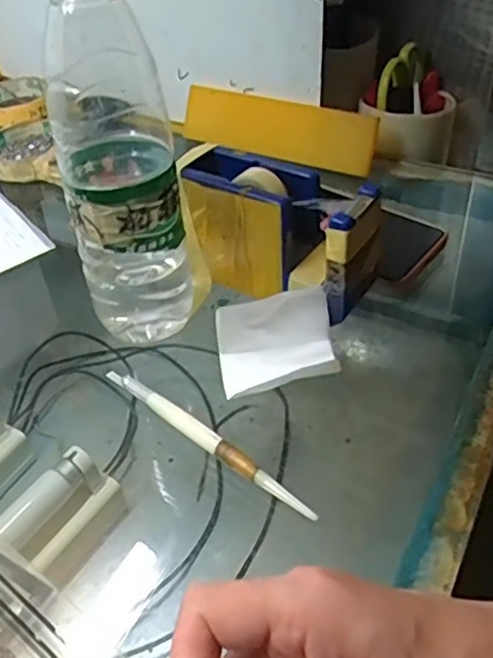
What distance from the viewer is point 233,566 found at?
1.578 ft

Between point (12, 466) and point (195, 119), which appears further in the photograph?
point (195, 119)

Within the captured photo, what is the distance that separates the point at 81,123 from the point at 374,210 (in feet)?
0.579

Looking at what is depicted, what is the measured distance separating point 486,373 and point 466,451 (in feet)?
0.184

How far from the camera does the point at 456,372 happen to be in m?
0.602

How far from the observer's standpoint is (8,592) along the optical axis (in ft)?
0.885

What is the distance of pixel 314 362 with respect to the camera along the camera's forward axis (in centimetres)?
35.8

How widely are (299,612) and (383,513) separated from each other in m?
0.310

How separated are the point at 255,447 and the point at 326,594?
1.131ft

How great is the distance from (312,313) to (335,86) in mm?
327

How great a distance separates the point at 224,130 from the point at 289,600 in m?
0.475

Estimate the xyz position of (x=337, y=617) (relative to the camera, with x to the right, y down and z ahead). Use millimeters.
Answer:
(29, 91, 208)

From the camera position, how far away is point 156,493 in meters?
0.516

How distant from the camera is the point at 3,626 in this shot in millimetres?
263

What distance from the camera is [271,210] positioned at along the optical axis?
36.9 centimetres

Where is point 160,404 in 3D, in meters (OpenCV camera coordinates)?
(-0.048, 0.042, 0.352)

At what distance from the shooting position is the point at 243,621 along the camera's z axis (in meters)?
0.209

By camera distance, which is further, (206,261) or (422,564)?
(206,261)

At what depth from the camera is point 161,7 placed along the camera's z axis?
56.9 centimetres

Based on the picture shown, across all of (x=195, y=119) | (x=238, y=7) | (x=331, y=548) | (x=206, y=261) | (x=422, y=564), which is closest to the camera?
(x=422, y=564)

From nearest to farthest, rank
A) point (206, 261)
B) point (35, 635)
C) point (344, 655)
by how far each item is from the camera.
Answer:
point (344, 655)
point (35, 635)
point (206, 261)

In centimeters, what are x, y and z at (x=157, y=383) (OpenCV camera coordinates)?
(-8.4, 5.1, 60.3)
